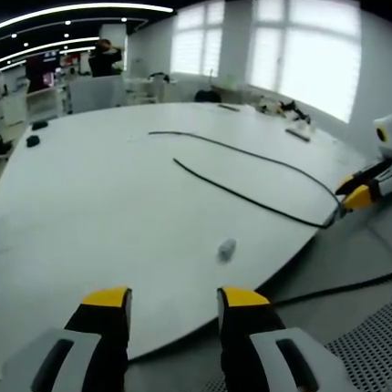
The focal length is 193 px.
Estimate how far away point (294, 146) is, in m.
0.775
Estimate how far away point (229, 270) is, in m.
0.272
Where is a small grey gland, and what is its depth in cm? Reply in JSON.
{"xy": [225, 248], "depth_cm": 28.9}
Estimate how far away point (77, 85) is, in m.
1.092
